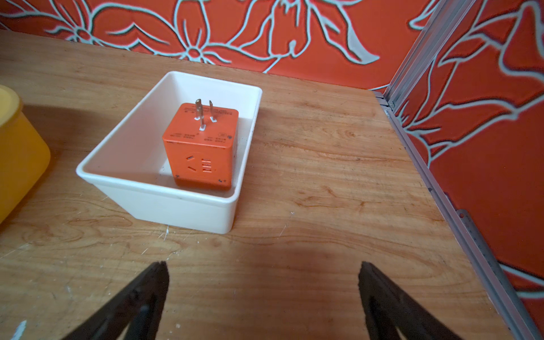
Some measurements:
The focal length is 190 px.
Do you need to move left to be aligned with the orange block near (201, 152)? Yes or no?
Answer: Yes
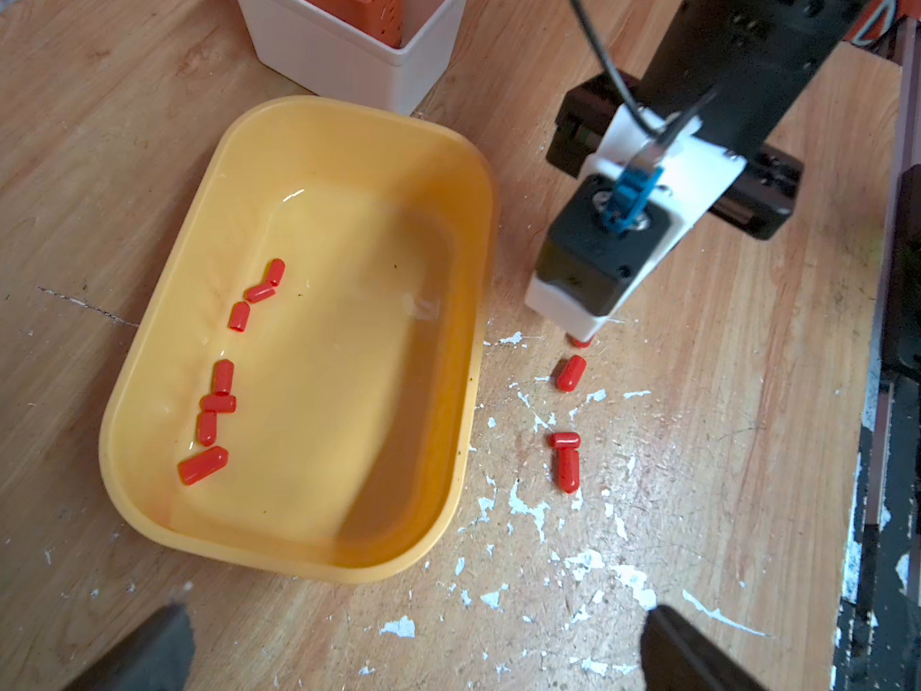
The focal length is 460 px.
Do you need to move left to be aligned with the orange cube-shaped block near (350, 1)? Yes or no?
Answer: Yes
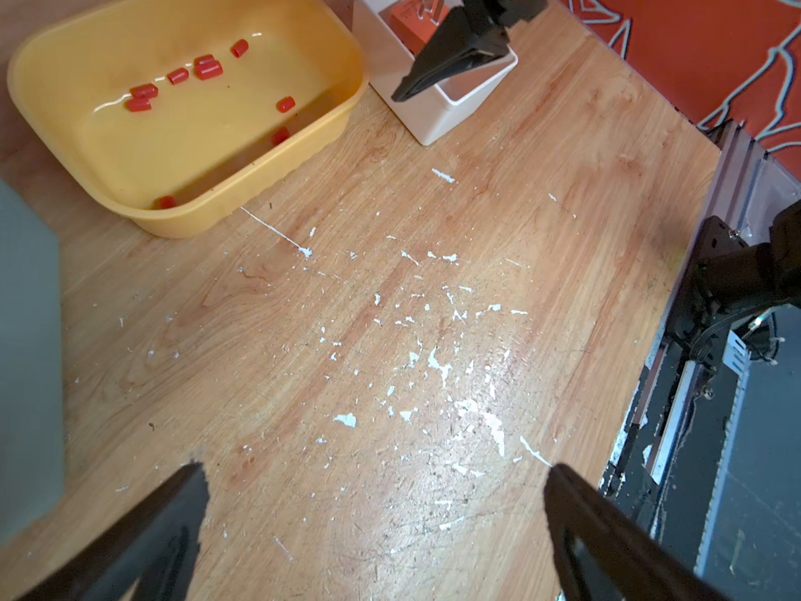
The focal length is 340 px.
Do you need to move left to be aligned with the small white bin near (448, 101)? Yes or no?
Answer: No
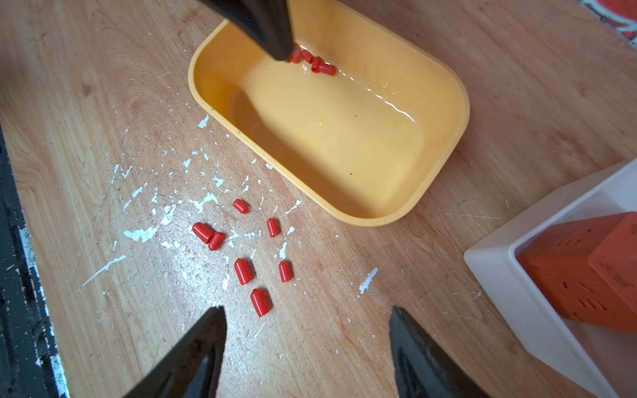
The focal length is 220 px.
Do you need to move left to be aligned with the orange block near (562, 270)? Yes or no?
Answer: No
